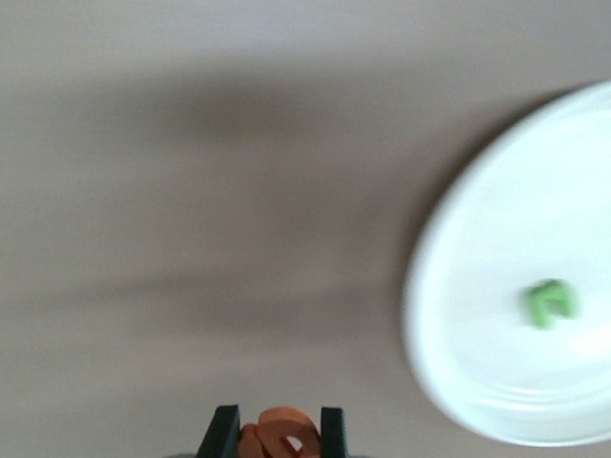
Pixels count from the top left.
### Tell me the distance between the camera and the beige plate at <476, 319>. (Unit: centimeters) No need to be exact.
26 cm.

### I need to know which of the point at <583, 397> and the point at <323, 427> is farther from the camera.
The point at <583, 397>.

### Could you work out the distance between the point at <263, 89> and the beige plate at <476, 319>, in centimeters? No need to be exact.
16 cm.

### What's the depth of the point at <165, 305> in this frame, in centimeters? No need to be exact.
24 cm.

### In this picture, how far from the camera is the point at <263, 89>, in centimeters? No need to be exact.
21 cm.

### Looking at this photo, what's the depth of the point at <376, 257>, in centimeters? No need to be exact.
25 cm.

